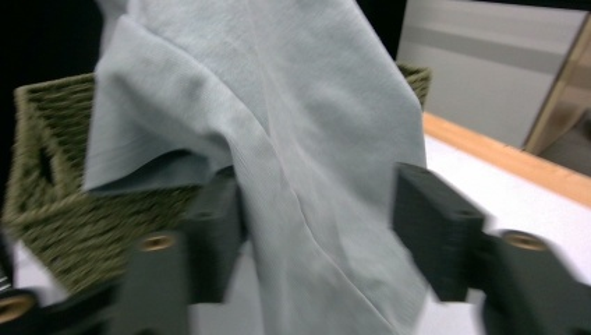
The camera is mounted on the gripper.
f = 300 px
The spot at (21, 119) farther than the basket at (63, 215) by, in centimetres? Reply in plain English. 9.5 cm.
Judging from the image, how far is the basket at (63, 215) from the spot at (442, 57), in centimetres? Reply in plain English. Approximately 157.0 cm.
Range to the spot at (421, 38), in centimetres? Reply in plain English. Looks like 144.3 cm.
